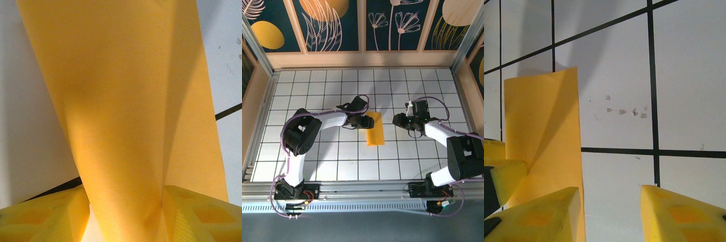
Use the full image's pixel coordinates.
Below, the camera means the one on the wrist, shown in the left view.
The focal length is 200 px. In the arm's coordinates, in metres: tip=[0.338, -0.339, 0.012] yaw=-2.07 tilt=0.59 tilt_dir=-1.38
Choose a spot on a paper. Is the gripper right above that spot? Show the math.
Paper: pixel (129, 100)
Where the gripper would land: (121, 194)
Offset right in the picture ~ 0.006 m
Offset up in the picture ~ 0.044 m
Picture right, in the arm's axes = (cos(yaw), sin(yaw)) = (cos(-2.07), sin(-2.07)) = (-0.479, -0.878)
Picture up, in the arm's axes = (-sin(yaw), cos(yaw)) = (0.878, -0.479)
Move = offset right * picture right + offset up * picture up = 0.006 * (-0.479, -0.878) + 0.044 * (0.878, -0.479) = (0.036, -0.026) m
Goal = tip + move = (0.338, -0.339) + (0.036, -0.026) = (0.374, -0.365) m
Length of the move = sqrt(0.036**2 + (-0.026)**2) = 0.044 m
Lined up (within 0.02 m)? 0.044 >= 0.02, so no
